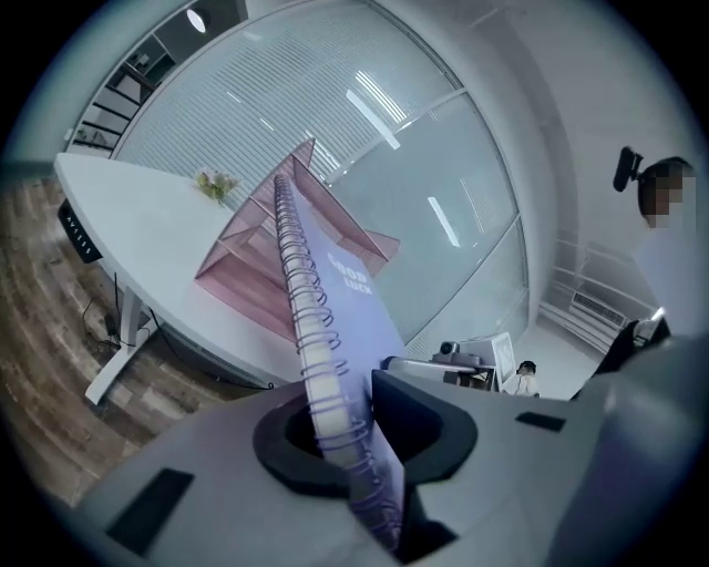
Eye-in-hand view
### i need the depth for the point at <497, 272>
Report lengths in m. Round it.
1.21 m

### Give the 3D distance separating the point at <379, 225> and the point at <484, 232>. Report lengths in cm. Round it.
85 cm

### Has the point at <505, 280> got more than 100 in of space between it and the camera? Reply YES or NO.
NO

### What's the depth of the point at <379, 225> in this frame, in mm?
798 mm

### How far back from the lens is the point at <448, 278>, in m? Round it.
1.04 m

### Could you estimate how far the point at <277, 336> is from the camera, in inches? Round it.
11 in

